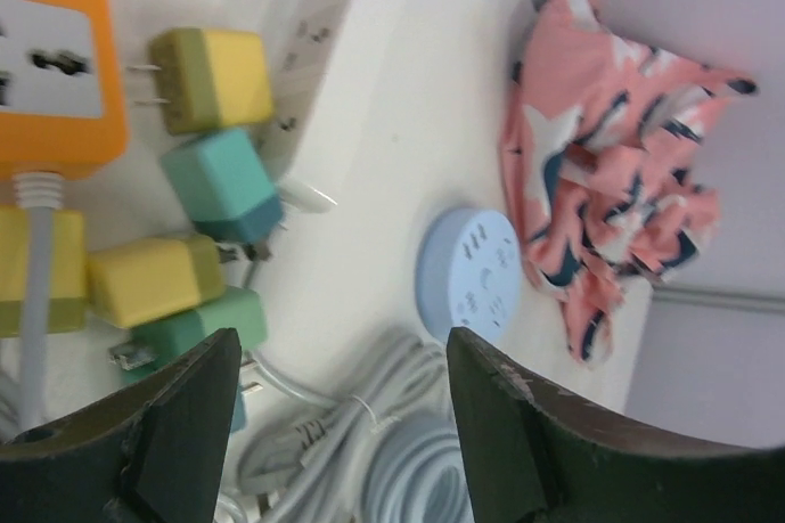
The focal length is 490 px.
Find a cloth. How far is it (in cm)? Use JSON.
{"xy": [618, 105], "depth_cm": 41.2}
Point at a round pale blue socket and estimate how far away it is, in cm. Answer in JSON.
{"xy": [467, 268], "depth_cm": 35.8}
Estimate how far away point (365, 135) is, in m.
0.311
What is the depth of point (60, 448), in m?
0.064
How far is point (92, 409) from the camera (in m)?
0.086
